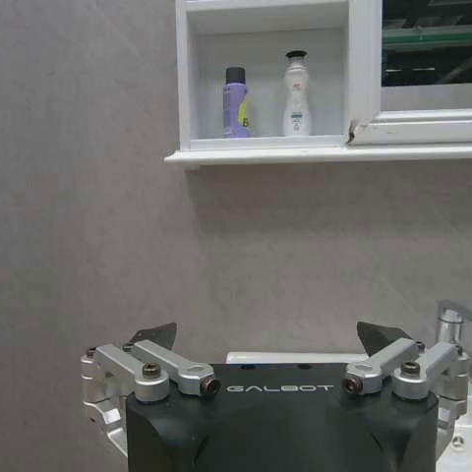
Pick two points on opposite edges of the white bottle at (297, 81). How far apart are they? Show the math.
Physical size: about 14.1 cm
Opposite edges: (297, 50), (297, 135)
Apparent size = 135 - 50 = 85 px
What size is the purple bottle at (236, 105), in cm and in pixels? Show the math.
Physical size: about 11.8 cm
Opposite edges: (236, 67), (236, 137)
Apparent size = 137 - 67 = 70 px
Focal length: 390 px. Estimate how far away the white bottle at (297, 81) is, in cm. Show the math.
Depth = focal length * physical size / apparent size = 390 * 14.1 / 85 = 64.7 cm
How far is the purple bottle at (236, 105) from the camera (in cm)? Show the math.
Depth = focal length * physical size / apparent size = 390 * 11.8 / 70 = 65.7 cm
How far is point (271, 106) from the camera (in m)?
0.727
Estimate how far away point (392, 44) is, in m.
0.641
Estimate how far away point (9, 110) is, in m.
0.792
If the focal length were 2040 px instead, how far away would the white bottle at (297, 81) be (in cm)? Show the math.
Depth = focal length * physical size / apparent size = 2040 * 14.1 / 85 = 338.4 cm
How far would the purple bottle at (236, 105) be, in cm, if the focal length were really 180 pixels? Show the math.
Depth = focal length * physical size / apparent size = 180 * 11.8 / 70 = 30.3 cm
